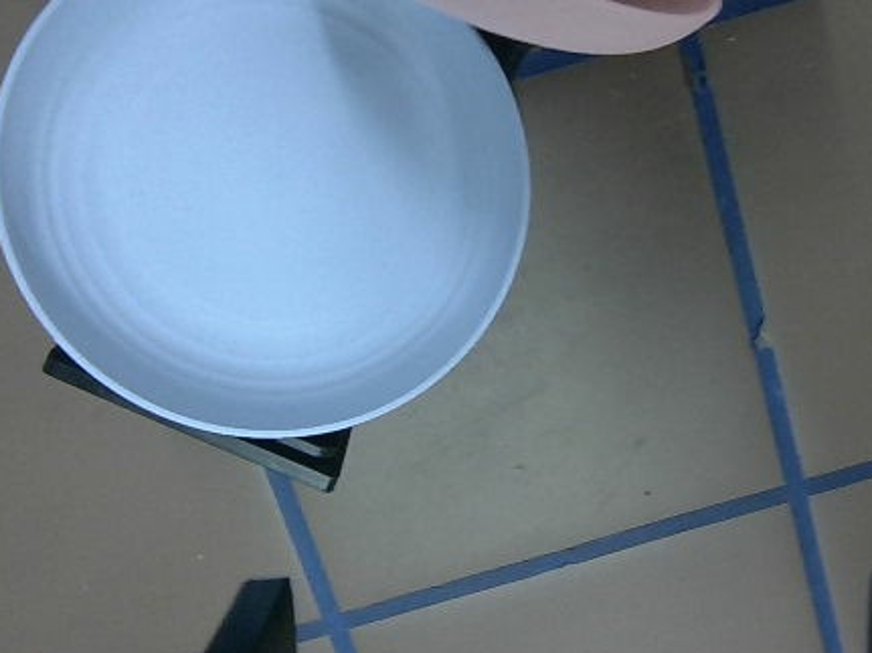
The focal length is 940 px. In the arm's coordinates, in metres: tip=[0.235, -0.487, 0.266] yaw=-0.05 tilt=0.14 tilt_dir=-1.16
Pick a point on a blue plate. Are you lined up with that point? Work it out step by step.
Blue plate: pixel (253, 176)
Going straight down, the gripper lands at: (498, 279)
Gap right in the image ~ -0.101 m
Gap up in the image ~ 0.039 m
Image right, in the arm's axes = (cos(yaw), sin(yaw)) = (cos(-0.05), sin(-0.05)) = (0.999, -0.050)
Image up, in the arm's axes = (-sin(yaw), cos(yaw)) = (0.050, 0.999)
Move = gap right * image right + gap up * image up = -0.101 * (0.999, -0.050) + 0.039 * (0.050, 0.999) = (-0.099, 0.044) m
Target = tip + move = (0.235, -0.487) + (-0.099, 0.044) = (0.136, -0.443) m
Length of the move = sqrt((-0.099)**2 + 0.044**2) = 0.108 m
Lined up (within 0.02 m)? 0.108 >= 0.02, so no
